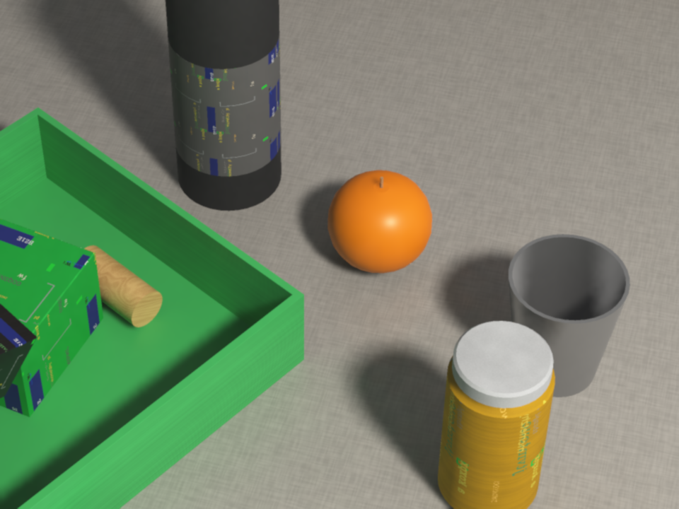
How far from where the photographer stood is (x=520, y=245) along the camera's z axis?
4.815 ft

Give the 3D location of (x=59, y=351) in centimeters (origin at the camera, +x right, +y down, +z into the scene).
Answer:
(-21.1, 7.3, 134.5)

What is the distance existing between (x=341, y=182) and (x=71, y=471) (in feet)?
1.348

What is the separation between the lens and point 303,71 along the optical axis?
1.613 meters

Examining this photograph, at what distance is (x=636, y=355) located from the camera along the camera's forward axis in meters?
1.388

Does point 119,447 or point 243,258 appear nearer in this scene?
point 119,447

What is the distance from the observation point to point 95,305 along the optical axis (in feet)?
4.526

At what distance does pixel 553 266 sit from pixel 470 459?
19.5 cm

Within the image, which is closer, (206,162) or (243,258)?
(243,258)

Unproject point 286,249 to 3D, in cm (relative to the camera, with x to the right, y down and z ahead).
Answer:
(-4.3, -0.4, 146.1)

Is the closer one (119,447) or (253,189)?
(119,447)

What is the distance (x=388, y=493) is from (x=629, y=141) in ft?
1.425

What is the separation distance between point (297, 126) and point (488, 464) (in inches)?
17.59

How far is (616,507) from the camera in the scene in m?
1.290

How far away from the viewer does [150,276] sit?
1.435 meters

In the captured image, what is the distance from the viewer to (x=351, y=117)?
1.572m

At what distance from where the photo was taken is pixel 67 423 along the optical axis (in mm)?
1331

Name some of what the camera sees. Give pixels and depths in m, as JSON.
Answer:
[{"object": "jar", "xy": [495, 417], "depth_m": 1.187}]
